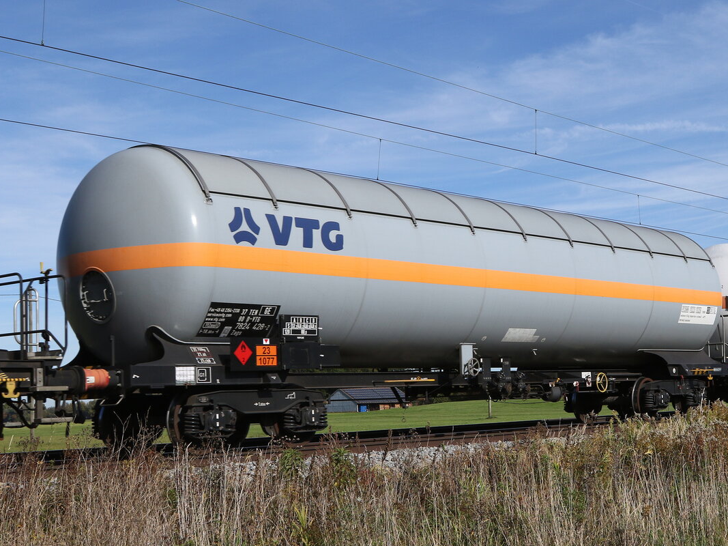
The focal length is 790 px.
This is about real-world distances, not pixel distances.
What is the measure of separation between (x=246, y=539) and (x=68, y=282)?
19.4ft

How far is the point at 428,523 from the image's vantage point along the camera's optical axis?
6.90 m

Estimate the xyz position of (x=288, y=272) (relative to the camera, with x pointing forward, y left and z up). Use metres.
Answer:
(10.66, 1.01, 0.00)

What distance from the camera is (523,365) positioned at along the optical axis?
48.8 feet

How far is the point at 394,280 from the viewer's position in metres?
11.7

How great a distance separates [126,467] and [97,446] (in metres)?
5.75

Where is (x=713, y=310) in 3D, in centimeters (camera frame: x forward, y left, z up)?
(1738, -769, -82)

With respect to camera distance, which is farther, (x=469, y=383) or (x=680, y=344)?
(x=680, y=344)

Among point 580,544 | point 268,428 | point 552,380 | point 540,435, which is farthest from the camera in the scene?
point 552,380

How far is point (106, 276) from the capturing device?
10401mm

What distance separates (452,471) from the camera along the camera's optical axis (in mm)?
8085

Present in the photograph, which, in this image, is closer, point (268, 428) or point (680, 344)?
point (268, 428)

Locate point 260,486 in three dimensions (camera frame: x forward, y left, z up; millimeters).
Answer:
(7123, 924, -1913)

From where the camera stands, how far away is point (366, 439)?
501 inches

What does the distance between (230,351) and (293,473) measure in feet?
10.8

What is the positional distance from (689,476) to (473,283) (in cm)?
482

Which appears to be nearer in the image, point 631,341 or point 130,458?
point 130,458

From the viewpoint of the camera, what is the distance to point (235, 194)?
10486mm

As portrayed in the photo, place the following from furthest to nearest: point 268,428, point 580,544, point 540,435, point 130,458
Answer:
point 268,428, point 540,435, point 130,458, point 580,544

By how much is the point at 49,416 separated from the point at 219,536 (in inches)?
156

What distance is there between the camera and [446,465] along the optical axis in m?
8.19

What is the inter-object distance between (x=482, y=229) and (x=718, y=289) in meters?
7.40

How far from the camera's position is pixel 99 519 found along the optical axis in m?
6.14
